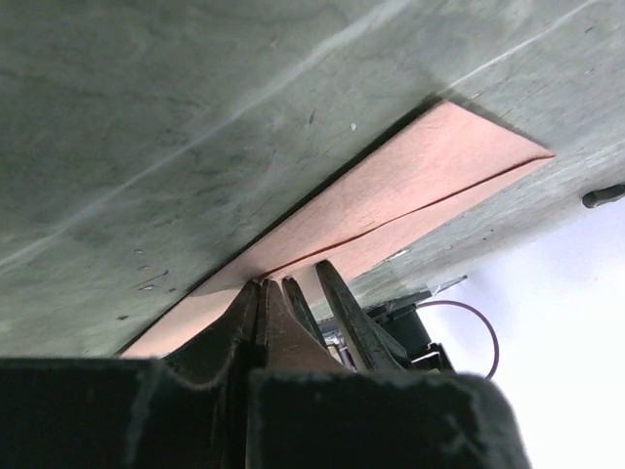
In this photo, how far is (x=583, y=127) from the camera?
6.09 inches

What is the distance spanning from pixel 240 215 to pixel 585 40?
7.9 centimetres

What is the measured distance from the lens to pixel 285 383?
33 mm

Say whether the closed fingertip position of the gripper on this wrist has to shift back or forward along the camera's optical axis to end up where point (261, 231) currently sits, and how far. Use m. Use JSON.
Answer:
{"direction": "back", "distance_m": 0.041}

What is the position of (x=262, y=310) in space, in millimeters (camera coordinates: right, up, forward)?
(-13, -20, 111)

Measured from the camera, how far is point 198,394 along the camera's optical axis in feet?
0.134

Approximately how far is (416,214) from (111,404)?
14.6 cm

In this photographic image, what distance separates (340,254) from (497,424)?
0.451ft

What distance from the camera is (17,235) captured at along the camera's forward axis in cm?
6.1

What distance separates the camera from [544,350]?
2.557 ft

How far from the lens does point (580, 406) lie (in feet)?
2.455

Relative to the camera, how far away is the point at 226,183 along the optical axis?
3.00 inches

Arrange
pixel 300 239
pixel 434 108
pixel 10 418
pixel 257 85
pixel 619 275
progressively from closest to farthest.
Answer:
pixel 10 418, pixel 257 85, pixel 434 108, pixel 300 239, pixel 619 275

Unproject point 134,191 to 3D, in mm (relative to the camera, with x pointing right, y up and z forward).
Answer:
(-28, 7, 65)

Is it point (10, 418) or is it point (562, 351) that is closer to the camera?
point (10, 418)

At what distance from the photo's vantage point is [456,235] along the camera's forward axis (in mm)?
266

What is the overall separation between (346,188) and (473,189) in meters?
0.083

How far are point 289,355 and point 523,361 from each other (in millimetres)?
840

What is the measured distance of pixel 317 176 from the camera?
3.59 inches

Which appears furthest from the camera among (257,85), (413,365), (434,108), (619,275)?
(619,275)

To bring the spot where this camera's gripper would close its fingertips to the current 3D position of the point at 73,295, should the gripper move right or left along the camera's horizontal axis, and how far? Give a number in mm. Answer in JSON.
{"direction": "left", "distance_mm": 36}

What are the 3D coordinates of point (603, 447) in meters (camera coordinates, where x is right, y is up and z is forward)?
(0.480, -0.354, 0.731)

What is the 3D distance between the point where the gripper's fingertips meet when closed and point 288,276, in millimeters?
16

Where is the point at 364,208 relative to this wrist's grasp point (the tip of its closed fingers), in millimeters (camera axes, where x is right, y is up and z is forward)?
(34, 26, -21)

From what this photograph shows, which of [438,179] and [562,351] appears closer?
[438,179]

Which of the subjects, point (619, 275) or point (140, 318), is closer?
point (140, 318)

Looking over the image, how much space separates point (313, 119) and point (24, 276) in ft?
0.196
